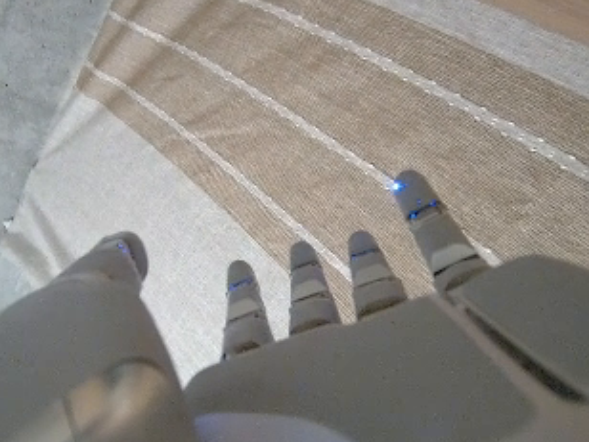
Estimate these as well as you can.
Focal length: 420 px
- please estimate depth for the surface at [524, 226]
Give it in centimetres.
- about 47.0 cm
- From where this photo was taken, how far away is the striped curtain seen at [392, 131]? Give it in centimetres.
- about 55.4 cm
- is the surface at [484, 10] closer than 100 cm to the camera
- yes
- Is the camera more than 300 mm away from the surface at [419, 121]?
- yes
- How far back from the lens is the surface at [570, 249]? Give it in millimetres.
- about 450 mm
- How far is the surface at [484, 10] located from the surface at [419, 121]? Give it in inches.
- about 5.2 in
